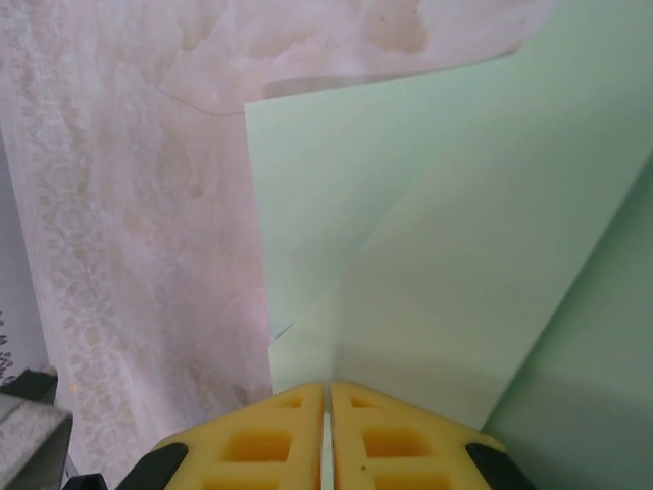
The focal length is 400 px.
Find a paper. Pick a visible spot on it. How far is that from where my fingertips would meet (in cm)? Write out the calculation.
Where the fingertips would meet: pixel (329, 400), depth ≈ 9.3 cm
Paper: pixel (434, 316), depth ≈ 7.2 cm
Ahead = object depth − fingertip depth = 7.2 − 9.3 = -2.1 cm
Right of the fingertips ≈ 1.9 cm
Down from the fingertips ≈ -2.3 cm
Straight-line distance = √(ahead² + right² + down²) = √((-2.1)² + 1.9² + (-2.3)²) = 3.6 cm
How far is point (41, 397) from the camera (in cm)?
8.3
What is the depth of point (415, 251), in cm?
7.2
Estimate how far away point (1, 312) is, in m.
0.514
